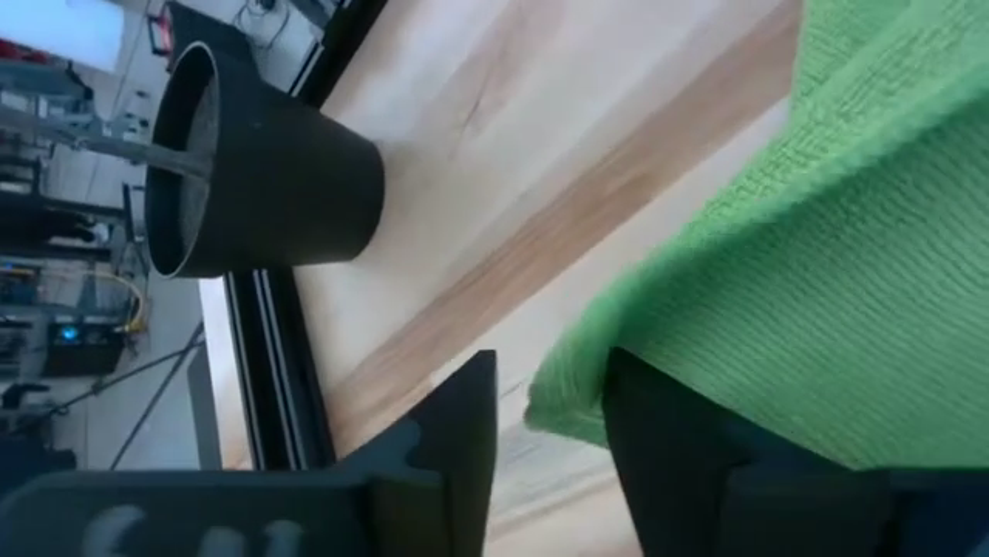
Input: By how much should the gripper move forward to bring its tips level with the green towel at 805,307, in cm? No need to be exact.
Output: around 3 cm
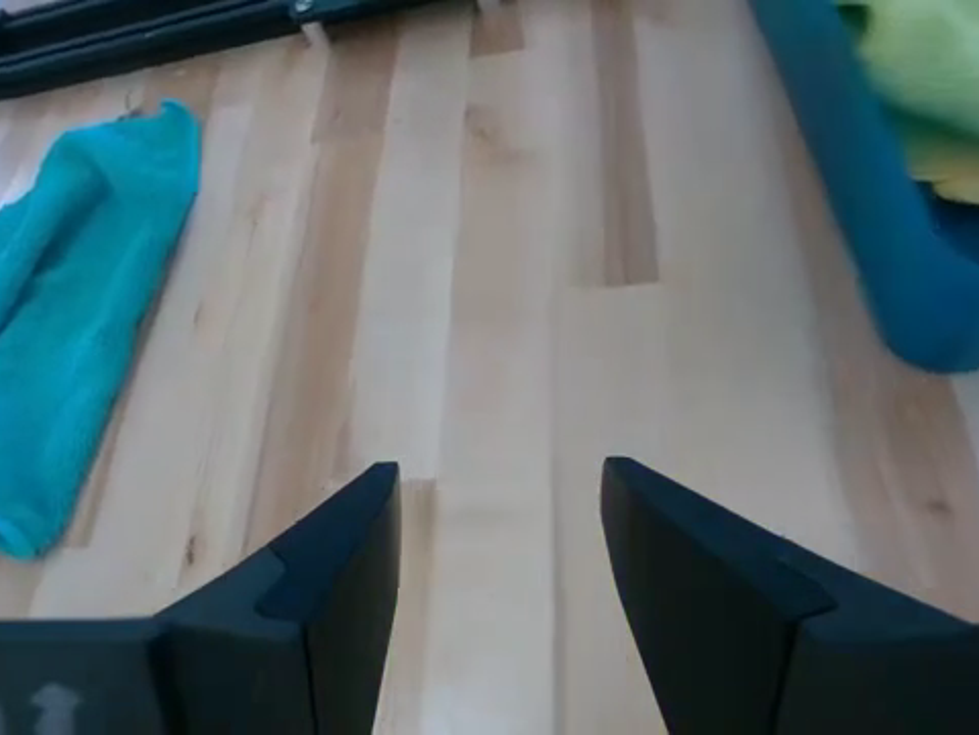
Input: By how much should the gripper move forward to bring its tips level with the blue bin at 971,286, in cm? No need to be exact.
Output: around 9 cm
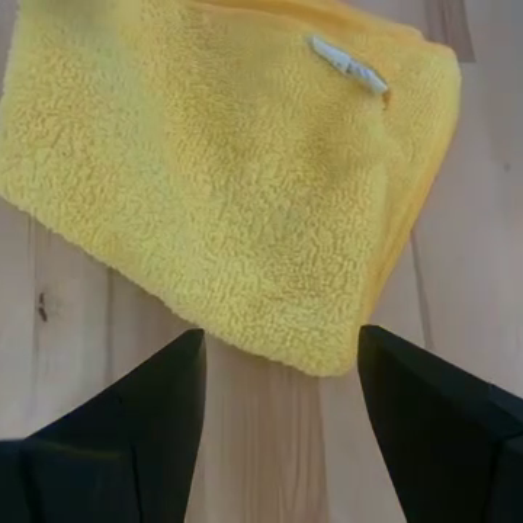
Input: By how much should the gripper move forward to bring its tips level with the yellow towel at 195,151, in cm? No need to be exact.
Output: around 9 cm
